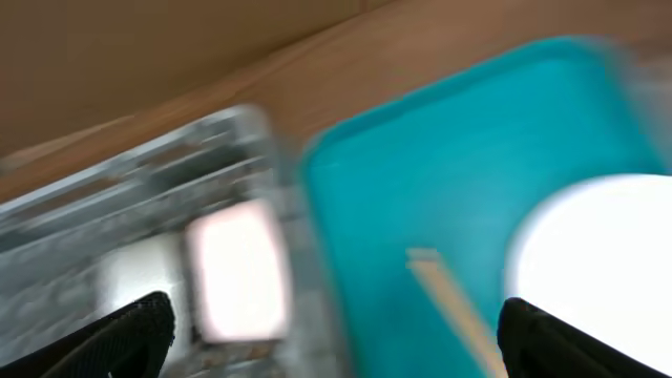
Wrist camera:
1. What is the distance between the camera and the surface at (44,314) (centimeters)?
41.0 centimeters from the camera.
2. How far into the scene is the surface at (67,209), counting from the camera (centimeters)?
About 38.9 centimeters.
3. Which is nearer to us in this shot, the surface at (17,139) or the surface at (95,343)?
The nearer one is the surface at (95,343).
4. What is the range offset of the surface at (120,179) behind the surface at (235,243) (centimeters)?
Roughly 11.4 centimeters farther from the camera.
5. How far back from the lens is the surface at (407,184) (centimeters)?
Roughly 33.7 centimeters.
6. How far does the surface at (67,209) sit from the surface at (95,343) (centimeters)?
approx 41.7 centimeters
